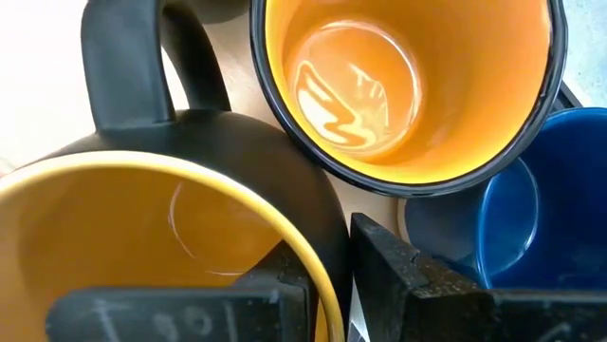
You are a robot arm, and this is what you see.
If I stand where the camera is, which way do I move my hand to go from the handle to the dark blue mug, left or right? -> right
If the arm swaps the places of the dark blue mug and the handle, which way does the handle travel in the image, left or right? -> right
